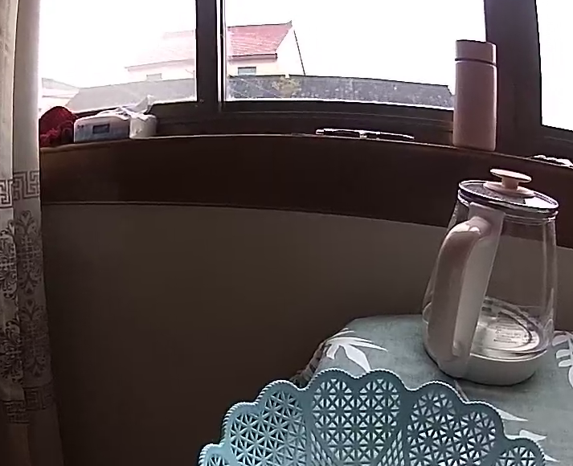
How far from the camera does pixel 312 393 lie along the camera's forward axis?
320 mm

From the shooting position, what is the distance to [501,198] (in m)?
0.447

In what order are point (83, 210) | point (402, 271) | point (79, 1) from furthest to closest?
point (79, 1) → point (83, 210) → point (402, 271)

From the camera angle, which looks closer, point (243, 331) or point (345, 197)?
point (345, 197)

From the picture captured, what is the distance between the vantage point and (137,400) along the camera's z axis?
0.887 meters

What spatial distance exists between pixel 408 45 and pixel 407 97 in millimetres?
97

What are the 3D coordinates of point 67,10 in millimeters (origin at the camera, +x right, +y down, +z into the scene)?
(-463, -536, 975)

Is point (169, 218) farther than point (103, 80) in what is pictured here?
No

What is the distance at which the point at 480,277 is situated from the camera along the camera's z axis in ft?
1.460

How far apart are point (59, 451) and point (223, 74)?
2.649ft

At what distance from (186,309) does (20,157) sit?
39.6 centimetres

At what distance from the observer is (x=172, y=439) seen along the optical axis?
2.890 feet

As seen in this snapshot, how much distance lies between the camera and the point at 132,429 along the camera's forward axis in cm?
90.4

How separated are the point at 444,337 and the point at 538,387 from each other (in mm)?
141

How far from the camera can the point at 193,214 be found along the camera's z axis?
0.793 m

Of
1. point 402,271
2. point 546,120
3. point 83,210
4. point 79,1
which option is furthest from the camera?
point 79,1

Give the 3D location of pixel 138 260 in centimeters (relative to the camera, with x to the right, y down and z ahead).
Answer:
(-25.5, 4.4, 83.2)

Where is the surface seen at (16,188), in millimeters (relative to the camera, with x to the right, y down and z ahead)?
(-452, -96, 758)

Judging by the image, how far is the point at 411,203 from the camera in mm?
695

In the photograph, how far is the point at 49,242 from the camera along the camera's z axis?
882 mm

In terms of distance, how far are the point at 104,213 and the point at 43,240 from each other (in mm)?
162

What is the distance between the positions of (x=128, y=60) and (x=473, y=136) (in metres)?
0.677

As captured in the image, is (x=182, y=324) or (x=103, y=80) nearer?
(x=182, y=324)
